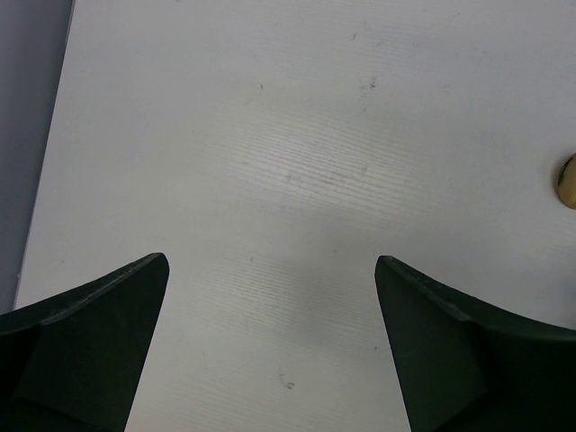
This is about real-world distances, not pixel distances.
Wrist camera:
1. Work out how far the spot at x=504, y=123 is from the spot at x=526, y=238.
9.7 centimetres
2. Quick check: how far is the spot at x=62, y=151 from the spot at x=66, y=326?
31.5 centimetres
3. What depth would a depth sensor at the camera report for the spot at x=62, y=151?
33.5 centimetres
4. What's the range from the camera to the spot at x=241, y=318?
32.1 centimetres
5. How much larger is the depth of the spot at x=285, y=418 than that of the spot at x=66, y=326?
23.9 centimetres
